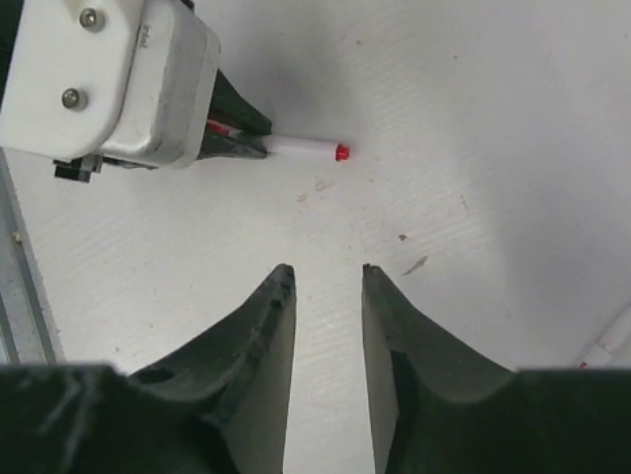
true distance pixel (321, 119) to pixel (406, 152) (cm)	5
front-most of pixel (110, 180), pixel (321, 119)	pixel (321, 119)
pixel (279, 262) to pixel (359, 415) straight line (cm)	9
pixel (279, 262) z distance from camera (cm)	30
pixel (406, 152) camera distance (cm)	28
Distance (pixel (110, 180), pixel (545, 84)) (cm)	26
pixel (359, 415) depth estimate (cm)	28
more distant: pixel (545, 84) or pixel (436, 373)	pixel (545, 84)
